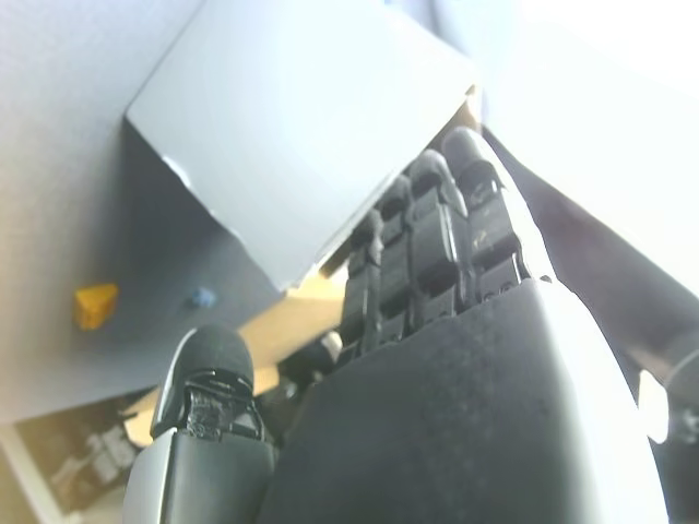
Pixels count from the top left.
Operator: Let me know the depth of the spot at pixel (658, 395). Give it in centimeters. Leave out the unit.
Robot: 43.0
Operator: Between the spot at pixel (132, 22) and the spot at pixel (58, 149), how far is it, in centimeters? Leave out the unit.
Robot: 8.9
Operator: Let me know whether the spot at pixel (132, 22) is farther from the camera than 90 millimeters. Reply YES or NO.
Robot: YES.
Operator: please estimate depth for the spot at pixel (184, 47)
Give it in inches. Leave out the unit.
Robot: 8.6
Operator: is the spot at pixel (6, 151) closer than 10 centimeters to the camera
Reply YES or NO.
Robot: NO.
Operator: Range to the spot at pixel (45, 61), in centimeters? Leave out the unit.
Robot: 18.2
